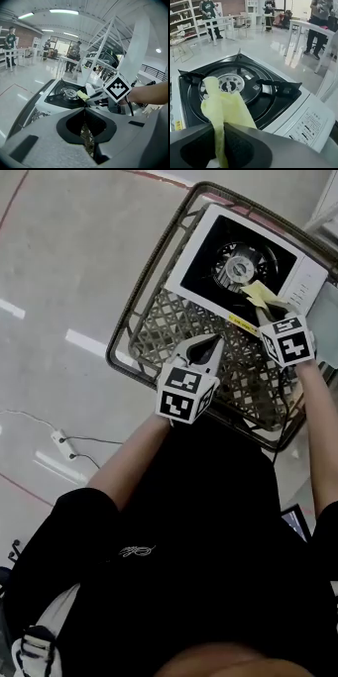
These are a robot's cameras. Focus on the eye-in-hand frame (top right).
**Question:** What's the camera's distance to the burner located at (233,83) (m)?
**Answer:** Roughly 0.189 m.

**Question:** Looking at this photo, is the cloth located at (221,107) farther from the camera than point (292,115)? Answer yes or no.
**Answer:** no

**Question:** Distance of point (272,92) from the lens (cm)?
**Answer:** Maybe 17.6 cm.

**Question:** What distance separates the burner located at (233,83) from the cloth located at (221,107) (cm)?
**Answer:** About 9.3 cm.

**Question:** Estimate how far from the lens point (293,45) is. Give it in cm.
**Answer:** Depth: 258.3 cm.

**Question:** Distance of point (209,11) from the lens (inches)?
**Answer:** The camera is 76.0 in from point (209,11).

